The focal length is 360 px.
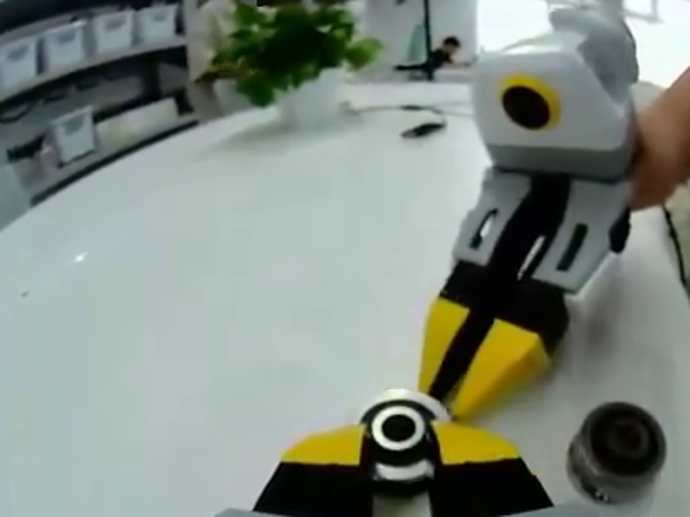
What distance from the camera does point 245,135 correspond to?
791 millimetres

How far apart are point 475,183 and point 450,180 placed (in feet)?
0.094

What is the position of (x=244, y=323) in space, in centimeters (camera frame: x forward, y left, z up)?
(21.3, 6.3, -3.9)

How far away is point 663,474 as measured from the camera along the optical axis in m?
0.083

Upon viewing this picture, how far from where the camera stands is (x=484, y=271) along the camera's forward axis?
154 mm

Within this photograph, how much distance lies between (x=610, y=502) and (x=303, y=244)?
0.875ft

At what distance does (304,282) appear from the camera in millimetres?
242

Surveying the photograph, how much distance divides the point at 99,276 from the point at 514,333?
351mm

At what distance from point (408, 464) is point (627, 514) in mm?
93

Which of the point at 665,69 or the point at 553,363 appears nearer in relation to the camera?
the point at 553,363

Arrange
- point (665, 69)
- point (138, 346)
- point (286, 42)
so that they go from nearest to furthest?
point (138, 346) → point (286, 42) → point (665, 69)

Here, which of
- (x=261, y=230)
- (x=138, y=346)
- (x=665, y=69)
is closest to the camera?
(x=138, y=346)

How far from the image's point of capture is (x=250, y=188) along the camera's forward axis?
430mm

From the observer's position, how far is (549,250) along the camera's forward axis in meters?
0.134

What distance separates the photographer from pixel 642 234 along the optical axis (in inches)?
9.62

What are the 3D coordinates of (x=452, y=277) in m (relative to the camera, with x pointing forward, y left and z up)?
(0.164, -0.051, -0.009)

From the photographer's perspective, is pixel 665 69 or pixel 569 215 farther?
pixel 665 69

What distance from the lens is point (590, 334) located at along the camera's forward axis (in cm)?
16.3

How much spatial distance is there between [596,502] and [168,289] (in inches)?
11.63

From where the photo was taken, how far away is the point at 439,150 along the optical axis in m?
0.495

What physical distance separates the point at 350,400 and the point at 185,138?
1.007m

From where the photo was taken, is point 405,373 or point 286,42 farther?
point 286,42

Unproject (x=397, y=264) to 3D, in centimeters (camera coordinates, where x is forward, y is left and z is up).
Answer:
(24.9, -3.6, -0.4)
